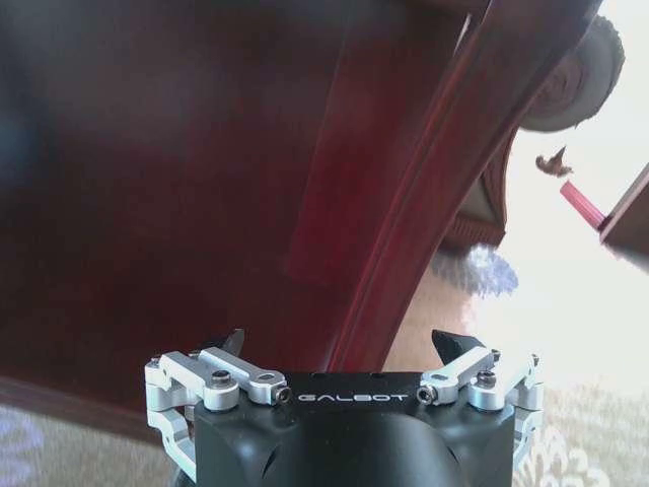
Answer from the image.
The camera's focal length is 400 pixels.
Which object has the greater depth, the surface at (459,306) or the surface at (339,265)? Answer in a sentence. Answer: The surface at (459,306) lies farther out.
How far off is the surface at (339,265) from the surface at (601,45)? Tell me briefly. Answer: Roughly 80.1 centimetres in a straight line.
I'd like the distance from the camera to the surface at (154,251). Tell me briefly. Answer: Estimated at 92.6 centimetres.
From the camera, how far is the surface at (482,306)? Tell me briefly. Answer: Close to 122.6 centimetres.
